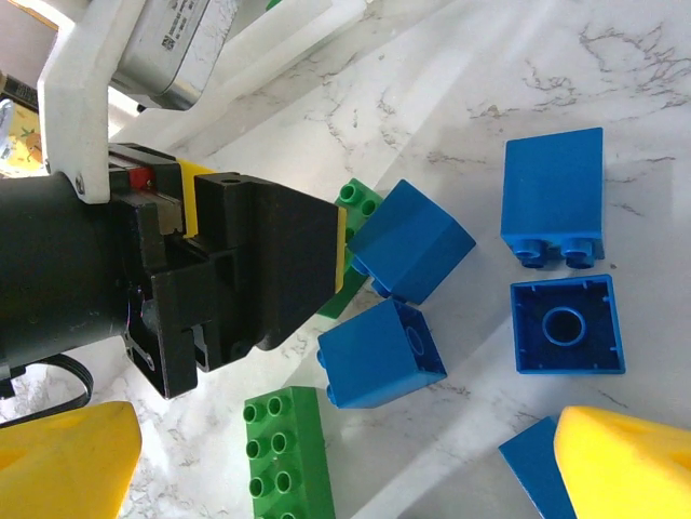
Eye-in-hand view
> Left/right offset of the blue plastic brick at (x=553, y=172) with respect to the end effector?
0.071m right.
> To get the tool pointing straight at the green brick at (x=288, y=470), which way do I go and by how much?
0.026m left, then 0.087m down.
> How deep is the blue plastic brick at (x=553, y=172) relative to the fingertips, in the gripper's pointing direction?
0.078m.
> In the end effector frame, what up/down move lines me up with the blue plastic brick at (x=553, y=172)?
0.039m up.
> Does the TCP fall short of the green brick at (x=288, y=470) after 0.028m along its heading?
Yes.
